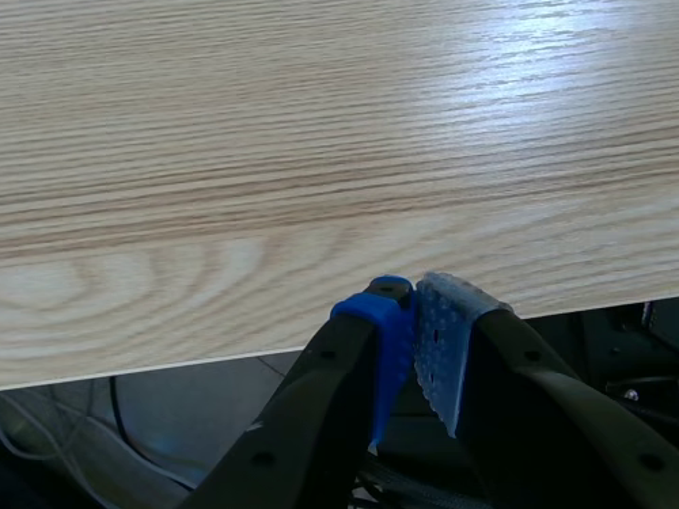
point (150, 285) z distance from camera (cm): 15.8
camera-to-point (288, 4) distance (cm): 17.0
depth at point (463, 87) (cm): 16.6
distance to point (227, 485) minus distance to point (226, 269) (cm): -9.6
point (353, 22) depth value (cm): 16.9
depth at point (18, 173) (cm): 16.3
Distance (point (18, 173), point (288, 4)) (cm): 9.6
